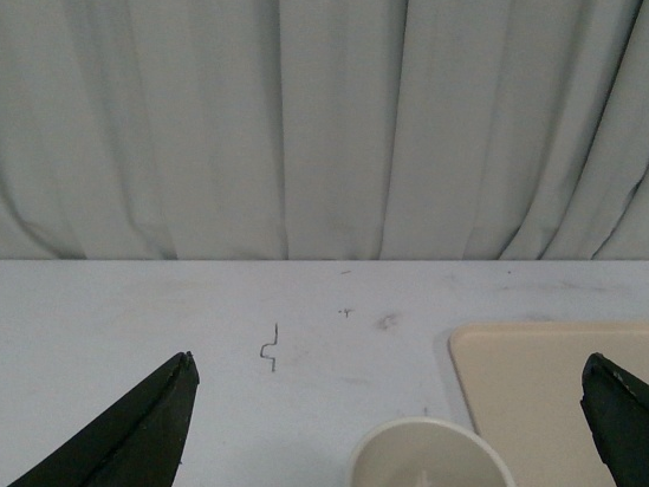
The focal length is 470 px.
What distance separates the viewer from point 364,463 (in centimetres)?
28.0

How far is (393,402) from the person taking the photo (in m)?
0.414

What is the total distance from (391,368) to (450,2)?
0.341 metres

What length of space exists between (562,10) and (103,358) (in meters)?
0.553

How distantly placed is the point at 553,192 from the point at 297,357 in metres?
0.353

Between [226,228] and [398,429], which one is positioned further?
[226,228]

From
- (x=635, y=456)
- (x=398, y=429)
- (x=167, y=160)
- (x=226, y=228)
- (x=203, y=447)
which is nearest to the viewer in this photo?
(x=635, y=456)

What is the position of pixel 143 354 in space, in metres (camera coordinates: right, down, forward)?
(-0.178, 0.109, 0.466)

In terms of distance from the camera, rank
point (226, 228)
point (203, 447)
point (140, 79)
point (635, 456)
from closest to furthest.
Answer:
point (635, 456) → point (203, 447) → point (140, 79) → point (226, 228)

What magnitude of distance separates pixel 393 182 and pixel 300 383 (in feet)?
0.791

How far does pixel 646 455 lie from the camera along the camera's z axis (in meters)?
0.079

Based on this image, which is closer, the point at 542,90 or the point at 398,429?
the point at 398,429

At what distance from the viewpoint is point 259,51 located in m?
0.456

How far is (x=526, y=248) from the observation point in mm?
607

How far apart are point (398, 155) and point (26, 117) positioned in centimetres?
38.7

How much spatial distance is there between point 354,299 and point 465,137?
0.217 meters

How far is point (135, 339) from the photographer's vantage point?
485mm

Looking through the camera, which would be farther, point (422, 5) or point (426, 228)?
point (426, 228)

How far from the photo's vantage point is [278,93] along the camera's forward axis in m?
0.479

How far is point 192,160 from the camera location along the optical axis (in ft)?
1.674

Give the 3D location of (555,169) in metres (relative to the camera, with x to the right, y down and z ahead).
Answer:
(0.262, -0.084, 0.529)

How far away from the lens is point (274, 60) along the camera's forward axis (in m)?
0.462

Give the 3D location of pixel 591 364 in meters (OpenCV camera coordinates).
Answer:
(0.055, 0.025, 0.095)
